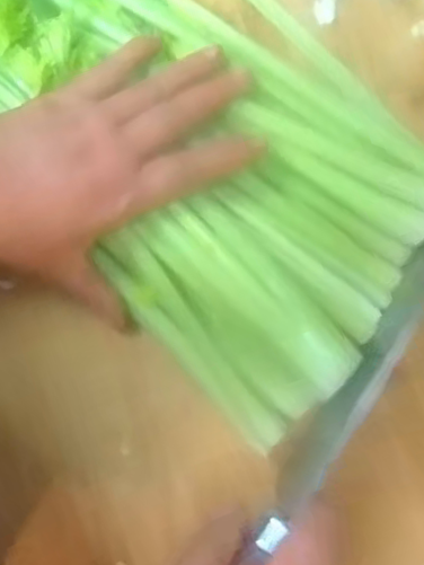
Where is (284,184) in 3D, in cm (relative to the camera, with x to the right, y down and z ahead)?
(4.1, -5.6, 40.5)

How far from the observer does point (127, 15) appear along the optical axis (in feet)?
1.35

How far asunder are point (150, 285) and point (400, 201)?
0.14 meters

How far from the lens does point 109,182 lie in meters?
0.36

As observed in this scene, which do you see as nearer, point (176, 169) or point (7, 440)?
point (176, 169)

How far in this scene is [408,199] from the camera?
40.3 cm

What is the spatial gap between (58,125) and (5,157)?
3.2 centimetres

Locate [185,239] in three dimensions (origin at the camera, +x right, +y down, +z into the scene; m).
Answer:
(-0.014, -0.023, 0.385)

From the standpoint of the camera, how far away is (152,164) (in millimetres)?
368

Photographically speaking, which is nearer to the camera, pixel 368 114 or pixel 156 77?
pixel 156 77

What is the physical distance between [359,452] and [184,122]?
0.21 metres

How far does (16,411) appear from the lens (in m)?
0.42

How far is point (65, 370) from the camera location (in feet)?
1.39

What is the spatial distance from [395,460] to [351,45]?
0.24 m

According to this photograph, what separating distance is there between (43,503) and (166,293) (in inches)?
5.21

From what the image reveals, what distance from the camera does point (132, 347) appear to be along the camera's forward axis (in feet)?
1.41

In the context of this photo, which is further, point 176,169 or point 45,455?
point 45,455

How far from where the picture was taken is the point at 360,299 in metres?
0.40

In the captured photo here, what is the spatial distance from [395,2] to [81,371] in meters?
0.29

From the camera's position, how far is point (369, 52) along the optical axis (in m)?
0.44

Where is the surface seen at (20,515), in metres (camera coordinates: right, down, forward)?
(-0.104, 0.124, 0.410)
